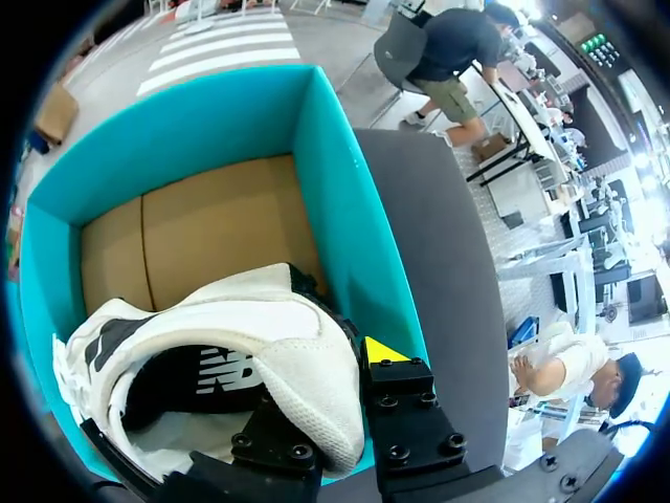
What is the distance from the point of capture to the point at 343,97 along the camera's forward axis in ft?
4.260

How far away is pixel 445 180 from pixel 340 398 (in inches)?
15.03

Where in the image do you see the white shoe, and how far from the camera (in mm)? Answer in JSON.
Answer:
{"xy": [240, 325], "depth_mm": 70}

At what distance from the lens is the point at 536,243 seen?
1.861 m

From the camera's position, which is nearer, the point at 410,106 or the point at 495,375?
the point at 495,375

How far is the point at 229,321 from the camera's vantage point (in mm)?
70

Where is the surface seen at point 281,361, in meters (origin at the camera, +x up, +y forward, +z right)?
(-0.033, 0.062, -0.022)

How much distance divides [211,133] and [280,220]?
0.407 feet

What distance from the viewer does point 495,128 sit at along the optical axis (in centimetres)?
177.8

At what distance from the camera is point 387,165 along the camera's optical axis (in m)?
0.309

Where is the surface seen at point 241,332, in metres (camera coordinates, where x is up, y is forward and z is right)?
(-0.026, 0.067, -0.038)

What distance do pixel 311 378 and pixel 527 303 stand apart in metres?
2.386

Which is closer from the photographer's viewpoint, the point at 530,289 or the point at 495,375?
the point at 495,375

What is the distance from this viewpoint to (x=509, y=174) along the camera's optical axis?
1.383 meters

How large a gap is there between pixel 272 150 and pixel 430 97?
1.148 metres

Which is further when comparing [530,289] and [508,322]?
[530,289]

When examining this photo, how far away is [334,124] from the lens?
0.134 m

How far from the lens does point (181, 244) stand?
192 mm
